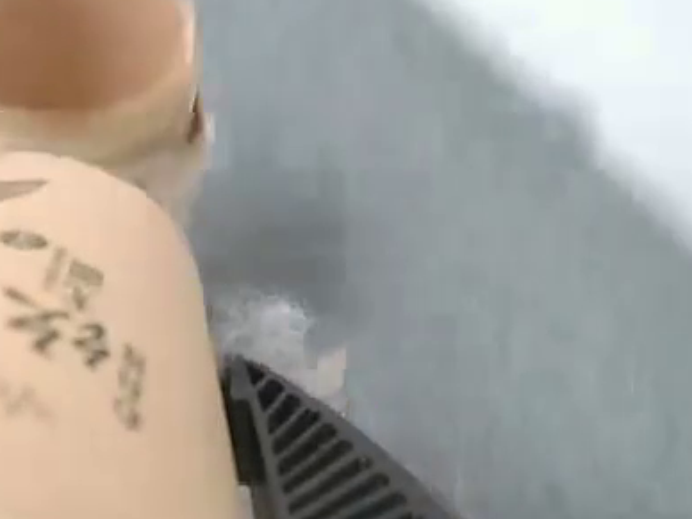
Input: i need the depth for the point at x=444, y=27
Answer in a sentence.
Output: The distance between the lens and the point at x=444, y=27 is 49.9 centimeters.
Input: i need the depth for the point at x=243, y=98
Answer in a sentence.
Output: The point at x=243, y=98 sits 44.8 centimeters from the camera.
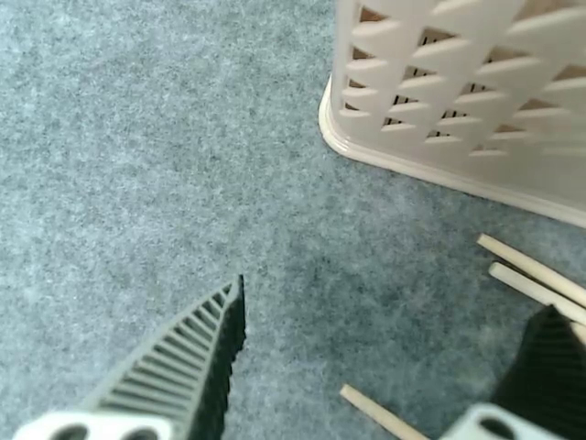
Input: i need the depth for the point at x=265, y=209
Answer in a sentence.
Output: The distance between the lens and the point at x=265, y=209 is 16.1 centimeters.
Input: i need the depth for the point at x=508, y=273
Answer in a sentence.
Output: The point at x=508, y=273 sits 14.8 centimeters from the camera.
